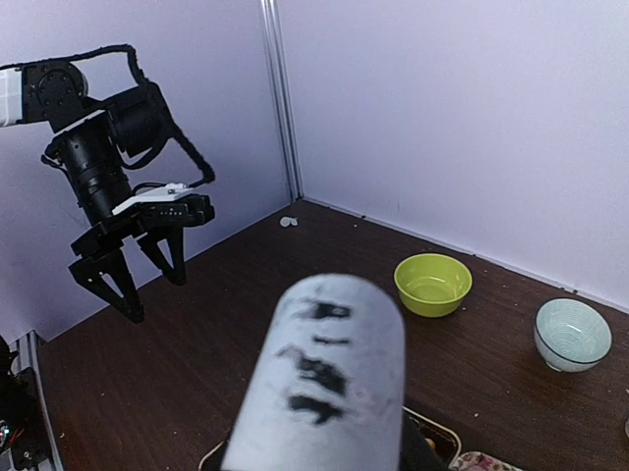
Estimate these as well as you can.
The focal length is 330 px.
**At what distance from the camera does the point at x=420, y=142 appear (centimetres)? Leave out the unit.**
57.9

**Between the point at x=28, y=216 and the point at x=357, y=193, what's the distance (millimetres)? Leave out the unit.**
684

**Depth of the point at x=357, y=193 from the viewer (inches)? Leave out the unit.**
29.5

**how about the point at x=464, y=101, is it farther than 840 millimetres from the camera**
nope

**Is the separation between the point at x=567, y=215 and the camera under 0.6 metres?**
yep

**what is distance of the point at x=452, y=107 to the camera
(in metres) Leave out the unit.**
0.504

